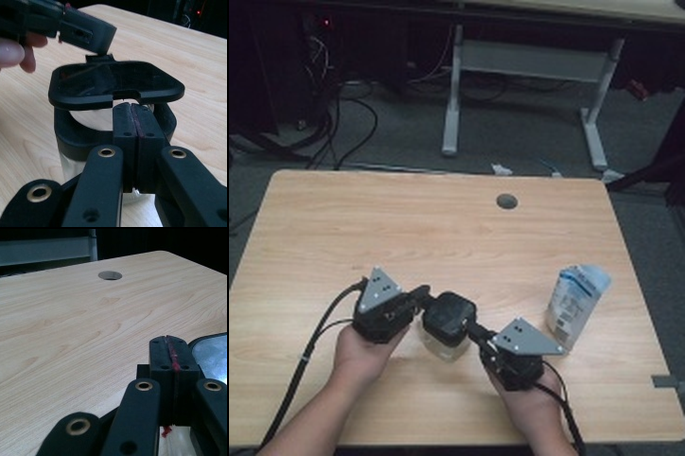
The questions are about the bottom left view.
Looking through the camera, the point at (x=8, y=407) is about 19.8 centimeters away.
The nearer to the camera, of the point at (x=126, y=274) and the point at (x=48, y=262), is the point at (x=126, y=274).
Between the point at (x=143, y=319) and the point at (x=126, y=274), the distance is 17.3 centimeters.
Relative to the camera, the point at (x=152, y=312) sits at a depth of 32.2 centimeters.
The distance separating the point at (x=48, y=262) and the point at (x=8, y=407) is roughly 156.1 centimeters.
